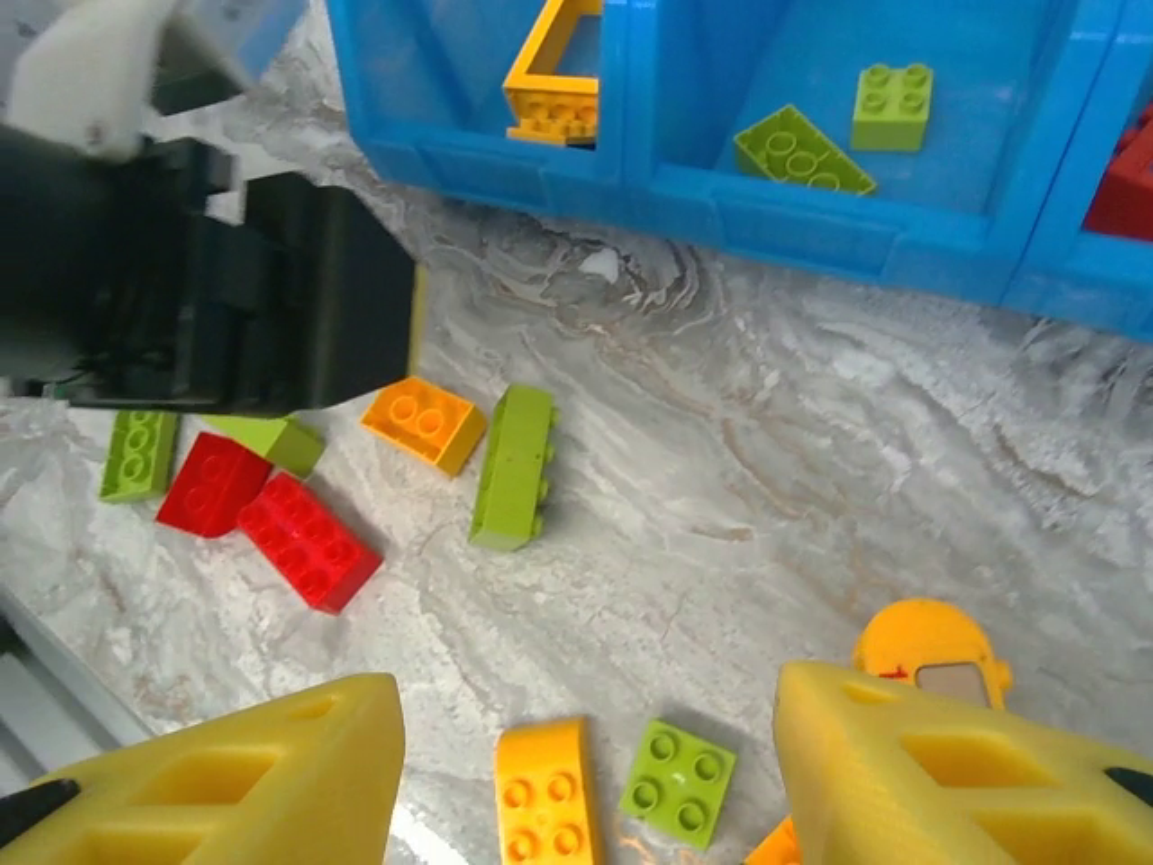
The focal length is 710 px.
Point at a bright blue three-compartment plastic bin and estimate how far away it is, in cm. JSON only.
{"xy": [970, 217], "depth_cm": 24.7}
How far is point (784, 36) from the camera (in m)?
0.376
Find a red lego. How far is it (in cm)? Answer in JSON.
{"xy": [290, 527], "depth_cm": 31.1}
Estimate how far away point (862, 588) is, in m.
0.261
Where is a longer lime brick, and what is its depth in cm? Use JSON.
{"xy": [507, 521], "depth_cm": 27.3}
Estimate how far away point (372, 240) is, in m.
0.191
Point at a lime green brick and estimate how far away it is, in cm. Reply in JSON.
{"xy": [782, 148], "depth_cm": 32.8}
